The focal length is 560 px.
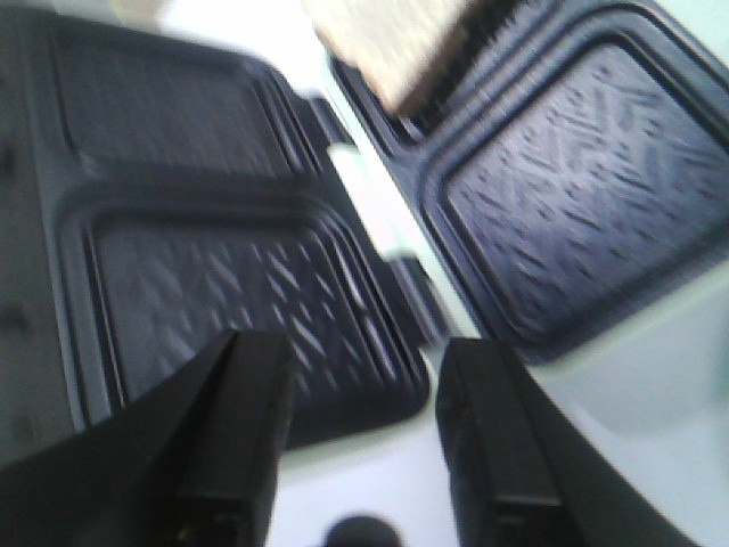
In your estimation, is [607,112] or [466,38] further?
[466,38]

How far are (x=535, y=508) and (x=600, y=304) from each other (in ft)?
0.56

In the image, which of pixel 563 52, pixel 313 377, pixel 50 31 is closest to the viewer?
pixel 313 377

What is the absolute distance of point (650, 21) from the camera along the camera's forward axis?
22.4 cm

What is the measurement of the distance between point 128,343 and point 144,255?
0.04 metres

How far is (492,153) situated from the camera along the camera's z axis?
270mm

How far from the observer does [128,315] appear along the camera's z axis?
0.20m

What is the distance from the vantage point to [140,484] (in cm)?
6.6

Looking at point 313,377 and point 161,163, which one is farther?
point 161,163

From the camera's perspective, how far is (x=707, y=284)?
207 mm

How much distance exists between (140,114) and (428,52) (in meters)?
0.14

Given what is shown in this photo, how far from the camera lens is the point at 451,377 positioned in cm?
10.7

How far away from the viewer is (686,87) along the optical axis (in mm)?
215

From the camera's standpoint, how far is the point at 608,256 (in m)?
0.23

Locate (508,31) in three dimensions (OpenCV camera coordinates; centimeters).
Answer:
(6.9, -10.4, 27.0)

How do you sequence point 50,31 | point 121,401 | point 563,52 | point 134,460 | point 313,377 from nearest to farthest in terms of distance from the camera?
1. point 134,460
2. point 121,401
3. point 313,377
4. point 563,52
5. point 50,31

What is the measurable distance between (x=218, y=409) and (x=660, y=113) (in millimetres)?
209

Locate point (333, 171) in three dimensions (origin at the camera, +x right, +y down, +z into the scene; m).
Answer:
(-0.017, -0.041, 0.296)

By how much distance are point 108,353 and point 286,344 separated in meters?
0.11

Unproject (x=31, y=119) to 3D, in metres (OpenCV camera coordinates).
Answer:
(-0.141, -0.055, 0.238)

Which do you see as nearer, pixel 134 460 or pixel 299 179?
pixel 134 460

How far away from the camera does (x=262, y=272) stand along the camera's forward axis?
0.785ft

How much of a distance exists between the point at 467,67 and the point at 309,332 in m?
0.16
